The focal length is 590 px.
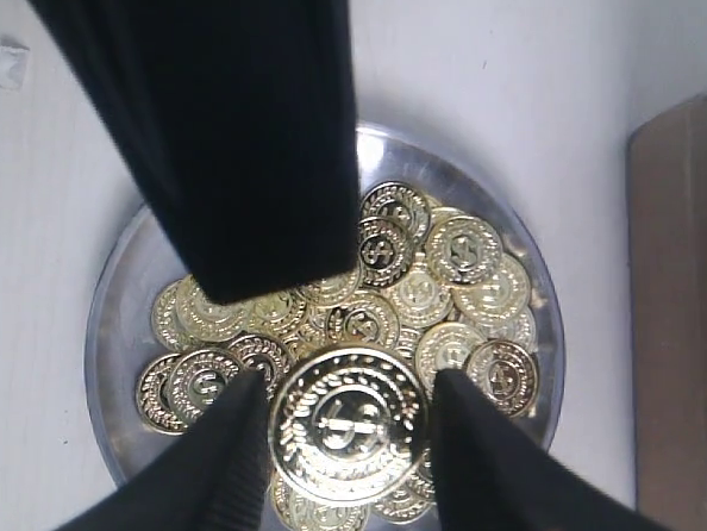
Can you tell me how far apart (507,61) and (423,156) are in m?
0.065

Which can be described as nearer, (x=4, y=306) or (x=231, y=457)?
(x=231, y=457)

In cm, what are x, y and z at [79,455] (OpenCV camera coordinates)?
(-11.4, 7.9, 24.7)

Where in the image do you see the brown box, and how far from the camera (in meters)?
[679,333], 0.238 meters

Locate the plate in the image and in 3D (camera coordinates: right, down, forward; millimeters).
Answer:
(110, 345), at (-102, 34, 247)

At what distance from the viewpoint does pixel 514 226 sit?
0.264 metres

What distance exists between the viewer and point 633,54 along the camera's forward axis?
0.283 metres

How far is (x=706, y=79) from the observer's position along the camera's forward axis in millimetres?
285

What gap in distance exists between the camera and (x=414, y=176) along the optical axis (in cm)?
26.5

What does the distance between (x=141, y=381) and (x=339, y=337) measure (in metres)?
0.085

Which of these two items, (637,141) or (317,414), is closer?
(317,414)

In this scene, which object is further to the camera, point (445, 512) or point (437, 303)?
point (437, 303)

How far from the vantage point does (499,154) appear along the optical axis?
0.898ft

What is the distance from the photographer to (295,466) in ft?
0.401

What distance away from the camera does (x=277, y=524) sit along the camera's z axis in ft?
0.807

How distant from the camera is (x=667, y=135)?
0.810ft

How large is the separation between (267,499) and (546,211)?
0.177 meters

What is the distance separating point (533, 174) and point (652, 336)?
0.087 meters

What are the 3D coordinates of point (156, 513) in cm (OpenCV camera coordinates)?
(-2.3, 2.9, 7.0)
